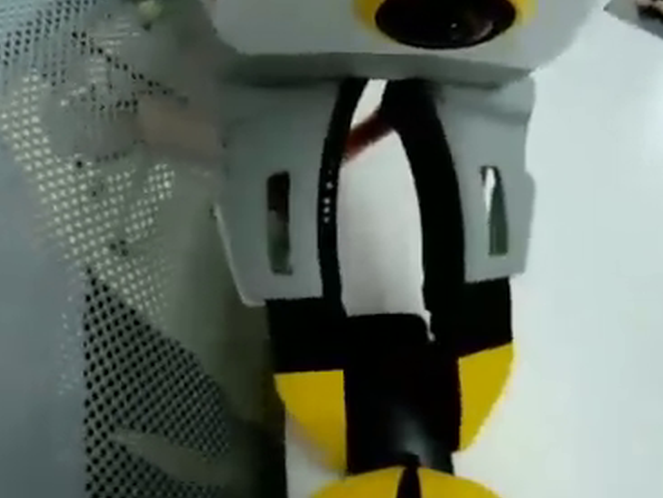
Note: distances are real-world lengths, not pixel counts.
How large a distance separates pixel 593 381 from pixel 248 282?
0.160 meters

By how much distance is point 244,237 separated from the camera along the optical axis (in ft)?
0.326

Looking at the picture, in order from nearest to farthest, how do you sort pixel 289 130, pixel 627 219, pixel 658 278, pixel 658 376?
pixel 289 130
pixel 658 376
pixel 658 278
pixel 627 219

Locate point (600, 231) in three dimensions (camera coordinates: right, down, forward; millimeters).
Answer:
(163, -14, 192)

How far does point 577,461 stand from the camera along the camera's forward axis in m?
0.122

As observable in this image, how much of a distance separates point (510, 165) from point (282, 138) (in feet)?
0.203

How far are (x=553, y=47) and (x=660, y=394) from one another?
0.620 feet

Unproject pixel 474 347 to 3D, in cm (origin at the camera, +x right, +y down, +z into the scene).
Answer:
(4.2, 2.9, 10.5)

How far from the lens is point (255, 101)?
0.089 metres

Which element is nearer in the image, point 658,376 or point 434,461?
point 434,461

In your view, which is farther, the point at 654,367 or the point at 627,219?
the point at 627,219

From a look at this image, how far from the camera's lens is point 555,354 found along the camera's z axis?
15.2cm

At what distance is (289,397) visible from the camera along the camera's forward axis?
0.107 m

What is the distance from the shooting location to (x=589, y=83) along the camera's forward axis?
0.992 feet

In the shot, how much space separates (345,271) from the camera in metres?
0.177

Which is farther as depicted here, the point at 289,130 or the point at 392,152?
the point at 392,152

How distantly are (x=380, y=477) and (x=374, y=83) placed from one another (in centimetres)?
25.3

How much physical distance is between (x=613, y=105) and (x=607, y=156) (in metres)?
0.105

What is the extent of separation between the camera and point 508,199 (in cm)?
9.8

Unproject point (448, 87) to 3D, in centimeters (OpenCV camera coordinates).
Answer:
(2.9, -4.3, 9.1)

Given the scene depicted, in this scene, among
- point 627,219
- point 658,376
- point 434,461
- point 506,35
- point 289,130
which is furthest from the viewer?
point 627,219

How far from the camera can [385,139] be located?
22.8 centimetres
